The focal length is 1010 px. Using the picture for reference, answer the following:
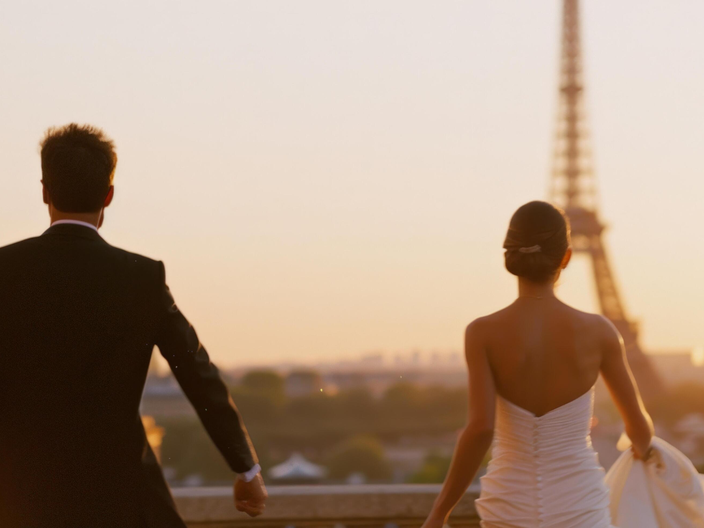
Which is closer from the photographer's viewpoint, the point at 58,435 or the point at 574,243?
the point at 58,435

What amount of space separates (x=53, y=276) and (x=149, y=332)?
1.03 feet

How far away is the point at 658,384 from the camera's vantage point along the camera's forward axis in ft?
186

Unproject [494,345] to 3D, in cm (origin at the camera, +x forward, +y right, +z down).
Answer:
(316, 45, 26)

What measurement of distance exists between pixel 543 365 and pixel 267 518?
255 cm

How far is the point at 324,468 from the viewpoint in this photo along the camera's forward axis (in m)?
78.6

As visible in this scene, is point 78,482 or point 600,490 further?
point 600,490

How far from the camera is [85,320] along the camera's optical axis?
277 centimetres

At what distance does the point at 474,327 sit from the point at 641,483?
0.88 m

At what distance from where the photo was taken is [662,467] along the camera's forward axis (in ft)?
11.4

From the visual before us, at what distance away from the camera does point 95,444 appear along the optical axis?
9.00 feet

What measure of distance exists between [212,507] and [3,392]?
2611mm

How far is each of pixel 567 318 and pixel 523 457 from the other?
0.49 metres

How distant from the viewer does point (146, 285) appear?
2821 millimetres

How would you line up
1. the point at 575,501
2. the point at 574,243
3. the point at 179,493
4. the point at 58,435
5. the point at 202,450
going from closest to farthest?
the point at 58,435, the point at 575,501, the point at 179,493, the point at 574,243, the point at 202,450

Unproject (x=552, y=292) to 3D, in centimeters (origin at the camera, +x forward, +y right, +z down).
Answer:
(321, 64, 9)

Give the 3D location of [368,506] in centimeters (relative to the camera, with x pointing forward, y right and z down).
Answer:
(527, 9, 127)

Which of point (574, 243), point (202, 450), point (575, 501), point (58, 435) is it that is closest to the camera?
point (58, 435)

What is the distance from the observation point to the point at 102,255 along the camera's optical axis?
9.29 feet

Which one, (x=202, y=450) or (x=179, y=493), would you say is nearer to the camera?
(x=179, y=493)

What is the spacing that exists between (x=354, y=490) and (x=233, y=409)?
2579mm

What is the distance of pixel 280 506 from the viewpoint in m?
5.25

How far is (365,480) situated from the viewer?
236 ft
